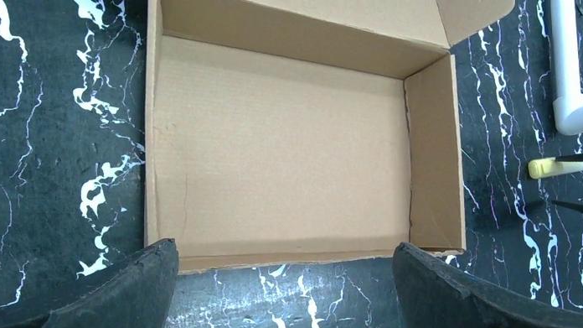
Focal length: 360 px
If this picture were projected onto a screen, which side would the yellow marker at (544, 168) be on for the audience in front: right or left?
Answer: right
Which side edge of the image, right or left, would the yellow marker at (544, 168) reach if pushed sideways along the longest route out?
Answer: left
